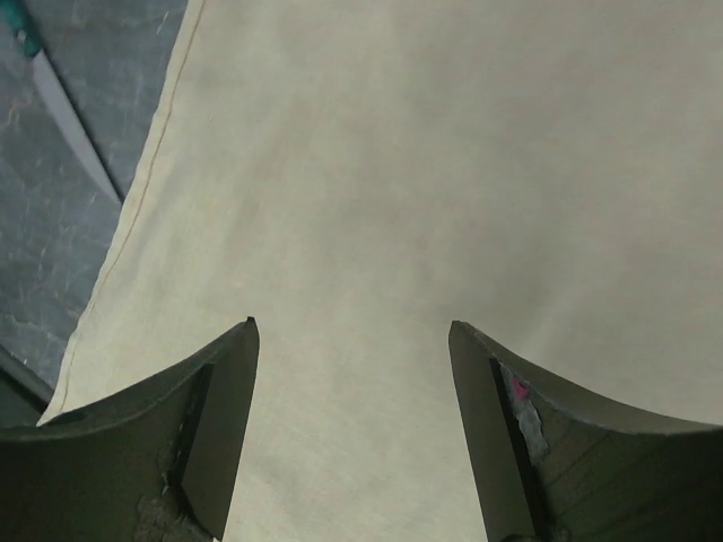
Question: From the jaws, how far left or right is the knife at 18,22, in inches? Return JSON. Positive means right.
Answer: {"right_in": -8.7}

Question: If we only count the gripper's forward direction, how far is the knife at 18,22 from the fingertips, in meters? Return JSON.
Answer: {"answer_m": 0.234}

